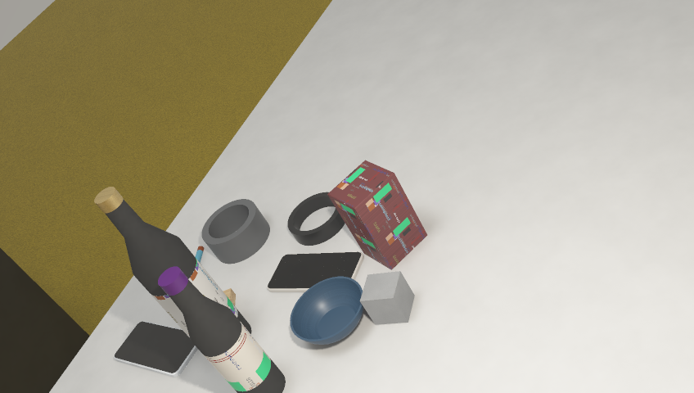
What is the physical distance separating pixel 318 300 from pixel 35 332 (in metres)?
1.556

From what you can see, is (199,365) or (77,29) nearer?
(199,365)

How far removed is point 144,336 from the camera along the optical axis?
1212 mm

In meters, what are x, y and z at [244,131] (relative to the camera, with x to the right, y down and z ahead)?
(-0.209, -0.133, 1.580)

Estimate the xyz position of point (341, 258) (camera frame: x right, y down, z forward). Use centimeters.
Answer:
(-0.8, 9.1, 114.1)

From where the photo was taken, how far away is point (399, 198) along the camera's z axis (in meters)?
1.056

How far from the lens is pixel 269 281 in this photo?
46.29 inches

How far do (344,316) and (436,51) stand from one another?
633 millimetres

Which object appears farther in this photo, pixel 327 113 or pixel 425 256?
pixel 327 113

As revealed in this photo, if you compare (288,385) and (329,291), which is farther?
(329,291)

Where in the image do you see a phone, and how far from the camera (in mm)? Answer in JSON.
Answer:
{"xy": [157, 349], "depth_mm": 1174}

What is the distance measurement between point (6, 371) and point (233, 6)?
2464 mm

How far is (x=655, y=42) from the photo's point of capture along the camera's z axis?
1202 millimetres

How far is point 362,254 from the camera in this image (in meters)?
1.130

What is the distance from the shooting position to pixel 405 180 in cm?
122.4

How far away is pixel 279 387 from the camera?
1005 mm

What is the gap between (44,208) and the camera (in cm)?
335.3

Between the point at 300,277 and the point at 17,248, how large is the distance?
94.94 inches
